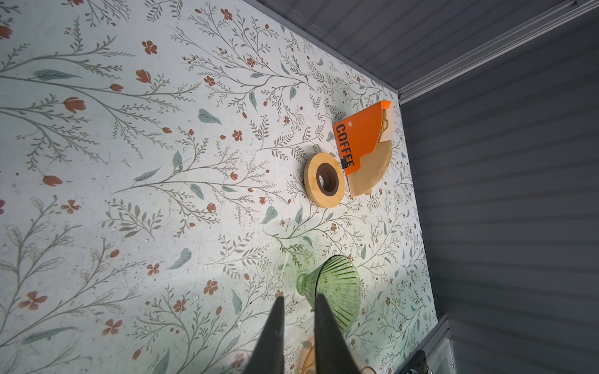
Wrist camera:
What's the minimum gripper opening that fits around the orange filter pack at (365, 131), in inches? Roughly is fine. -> Looks like 4 inches.
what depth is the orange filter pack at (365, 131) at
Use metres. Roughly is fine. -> It's 0.42 metres away.
